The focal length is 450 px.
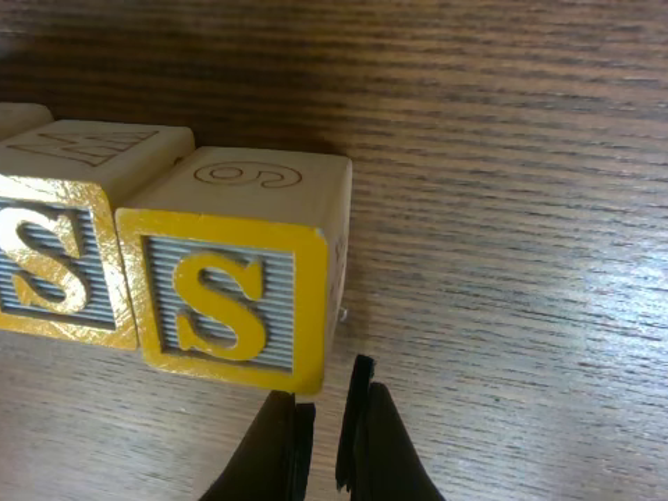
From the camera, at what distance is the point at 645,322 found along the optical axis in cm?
9.3

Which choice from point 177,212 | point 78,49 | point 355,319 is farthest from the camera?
point 355,319

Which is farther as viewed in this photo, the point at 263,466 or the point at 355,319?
the point at 355,319

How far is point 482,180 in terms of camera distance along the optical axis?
83 millimetres

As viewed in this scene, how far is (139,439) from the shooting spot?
0.135 meters

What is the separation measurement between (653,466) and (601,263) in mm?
58

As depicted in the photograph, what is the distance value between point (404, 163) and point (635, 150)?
0.037m

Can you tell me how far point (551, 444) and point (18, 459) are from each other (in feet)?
0.563

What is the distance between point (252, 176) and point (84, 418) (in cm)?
11.0

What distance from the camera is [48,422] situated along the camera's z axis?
0.138 metres

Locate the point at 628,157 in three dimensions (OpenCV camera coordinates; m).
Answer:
(0.049, -0.015, 0.079)

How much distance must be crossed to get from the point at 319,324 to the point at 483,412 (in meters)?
0.064

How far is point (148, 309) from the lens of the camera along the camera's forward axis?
6.8 cm

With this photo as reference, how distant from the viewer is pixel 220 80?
80 millimetres

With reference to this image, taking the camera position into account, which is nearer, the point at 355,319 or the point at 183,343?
the point at 183,343

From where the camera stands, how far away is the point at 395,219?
0.292 ft

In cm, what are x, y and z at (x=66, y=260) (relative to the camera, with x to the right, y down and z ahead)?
(-4.2, 0.2, 6.7)

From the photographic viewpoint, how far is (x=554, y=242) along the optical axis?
3.44 inches

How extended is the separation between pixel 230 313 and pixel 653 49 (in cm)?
7.5

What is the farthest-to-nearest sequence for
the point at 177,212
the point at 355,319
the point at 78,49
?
the point at 355,319
the point at 78,49
the point at 177,212

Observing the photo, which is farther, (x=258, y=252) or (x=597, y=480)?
(x=597, y=480)

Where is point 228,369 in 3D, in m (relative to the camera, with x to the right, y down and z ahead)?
(-0.017, 0.019, 0.072)

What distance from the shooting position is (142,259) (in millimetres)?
64
